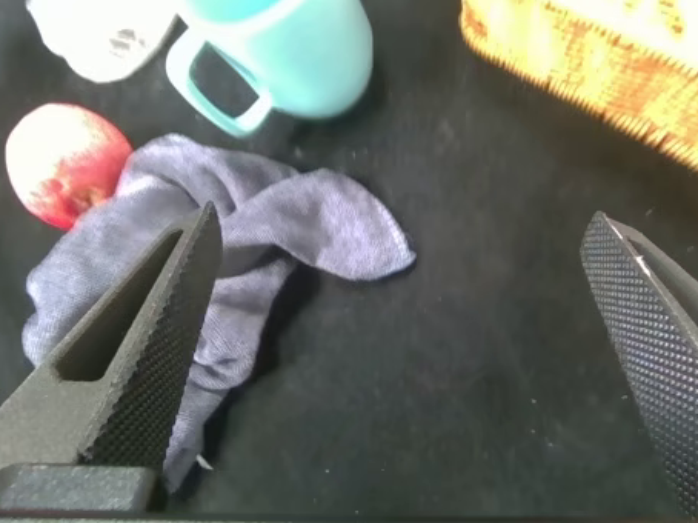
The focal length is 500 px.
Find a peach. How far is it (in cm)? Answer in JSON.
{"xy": [63, 162], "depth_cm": 27.7}
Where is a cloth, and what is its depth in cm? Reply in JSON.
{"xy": [245, 246], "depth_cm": 25.6}
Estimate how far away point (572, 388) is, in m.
0.227
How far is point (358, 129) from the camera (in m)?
0.289
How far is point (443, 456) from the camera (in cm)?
23.6
